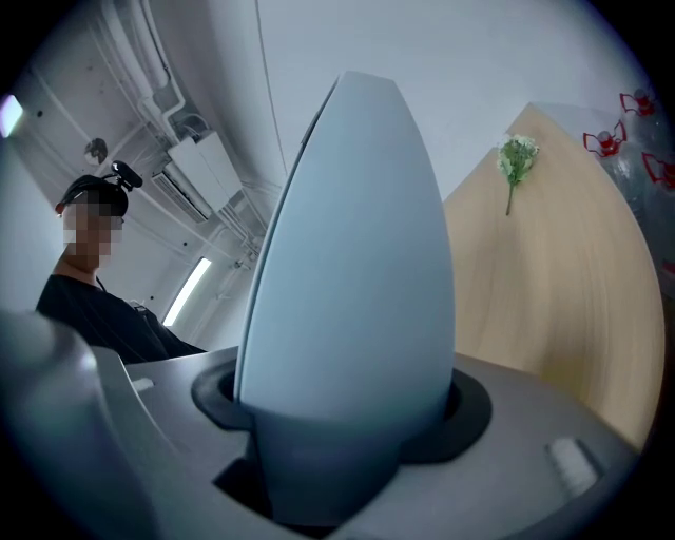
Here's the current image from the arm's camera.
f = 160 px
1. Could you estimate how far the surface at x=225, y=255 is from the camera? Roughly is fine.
284 cm
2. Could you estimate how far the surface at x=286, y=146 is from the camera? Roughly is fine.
126 cm
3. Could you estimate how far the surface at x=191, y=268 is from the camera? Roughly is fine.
222 cm
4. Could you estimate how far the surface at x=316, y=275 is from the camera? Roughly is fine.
7 cm
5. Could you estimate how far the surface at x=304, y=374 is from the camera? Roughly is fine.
6 cm
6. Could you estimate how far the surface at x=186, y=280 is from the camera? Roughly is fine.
190 cm
